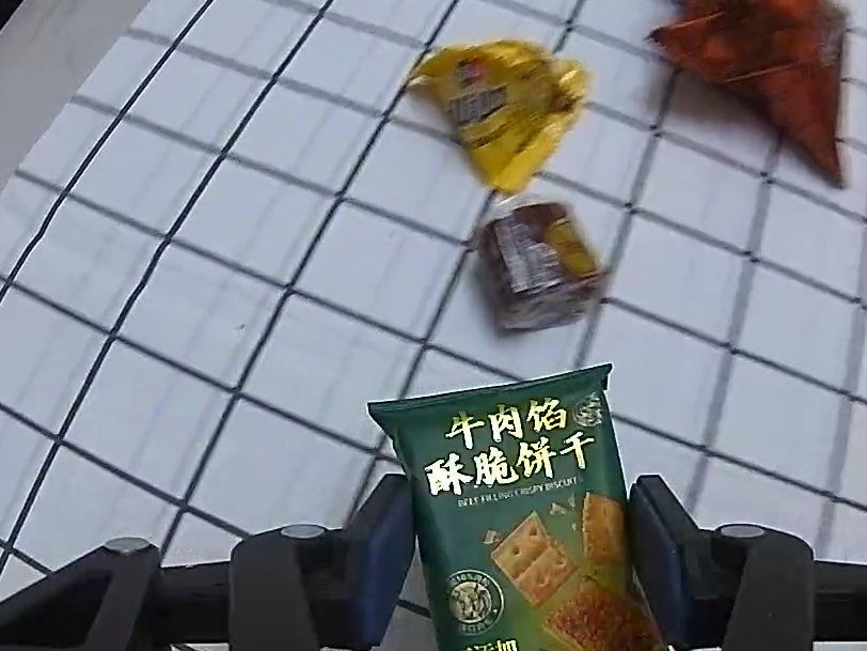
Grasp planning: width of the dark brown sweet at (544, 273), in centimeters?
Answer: I'd put it at 3.3 centimeters.
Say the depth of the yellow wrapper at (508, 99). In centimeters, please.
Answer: It's 26.6 centimeters away.
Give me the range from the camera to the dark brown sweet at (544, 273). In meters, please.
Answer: About 0.241 meters from the camera.
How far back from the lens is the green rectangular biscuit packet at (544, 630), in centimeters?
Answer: Around 14.0 centimeters.
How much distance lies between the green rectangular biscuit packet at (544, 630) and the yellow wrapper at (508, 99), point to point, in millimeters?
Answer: Roughly 181 millimeters in a straight line.
